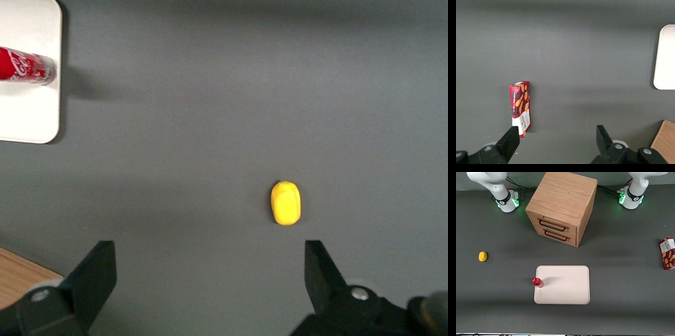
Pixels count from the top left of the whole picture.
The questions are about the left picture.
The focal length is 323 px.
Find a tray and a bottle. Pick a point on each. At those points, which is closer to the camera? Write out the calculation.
Tray: pixel (5, 111), depth: about 58.9 cm
Bottle: pixel (11, 66), depth: about 46.6 cm
Compare the depths: 46.6 < 58.9
Closer to the camera: bottle
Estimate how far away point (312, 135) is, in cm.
58.3
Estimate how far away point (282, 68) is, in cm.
57.1
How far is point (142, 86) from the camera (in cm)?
58.0
